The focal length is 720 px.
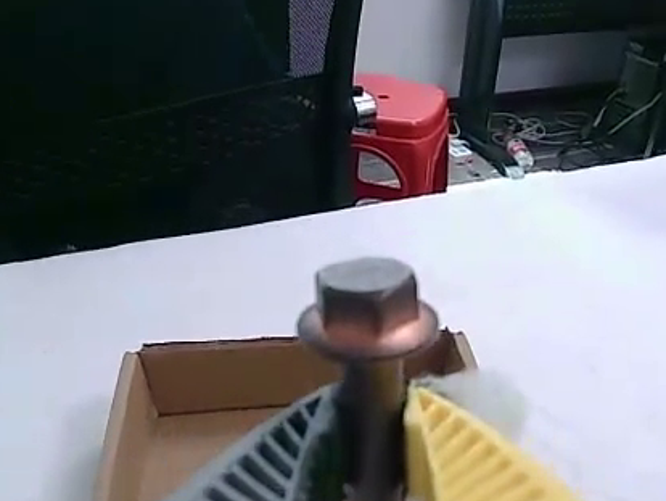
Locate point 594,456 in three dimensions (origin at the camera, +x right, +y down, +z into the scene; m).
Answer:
(0.132, 0.104, 0.355)

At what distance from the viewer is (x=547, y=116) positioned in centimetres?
249.1

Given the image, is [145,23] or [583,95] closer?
[145,23]

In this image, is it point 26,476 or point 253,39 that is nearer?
point 26,476

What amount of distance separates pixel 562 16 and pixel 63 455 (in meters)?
2.25

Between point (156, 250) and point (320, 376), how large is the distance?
19.7 centimetres

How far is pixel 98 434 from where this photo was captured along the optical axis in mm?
380

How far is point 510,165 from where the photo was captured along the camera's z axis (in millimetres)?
2172

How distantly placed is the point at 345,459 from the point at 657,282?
1.399 feet

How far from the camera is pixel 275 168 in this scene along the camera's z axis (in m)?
0.98

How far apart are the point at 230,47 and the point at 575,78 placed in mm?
1974

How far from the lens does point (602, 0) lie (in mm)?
2278

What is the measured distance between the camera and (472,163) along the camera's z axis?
218.5 centimetres

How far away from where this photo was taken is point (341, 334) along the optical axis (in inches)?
4.50

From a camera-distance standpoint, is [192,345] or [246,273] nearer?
[192,345]

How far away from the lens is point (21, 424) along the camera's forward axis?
1.280 feet

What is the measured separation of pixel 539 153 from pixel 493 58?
0.33 metres

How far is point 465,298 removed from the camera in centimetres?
46.7

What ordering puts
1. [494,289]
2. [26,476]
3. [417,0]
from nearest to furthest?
1. [26,476]
2. [494,289]
3. [417,0]

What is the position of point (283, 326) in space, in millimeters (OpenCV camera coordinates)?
(-30, 46, 448)

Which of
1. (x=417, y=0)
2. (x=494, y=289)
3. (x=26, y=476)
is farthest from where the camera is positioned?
(x=417, y=0)

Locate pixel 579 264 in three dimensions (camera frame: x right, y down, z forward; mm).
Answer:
(175, 10, 504)

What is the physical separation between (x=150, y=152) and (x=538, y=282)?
591 mm
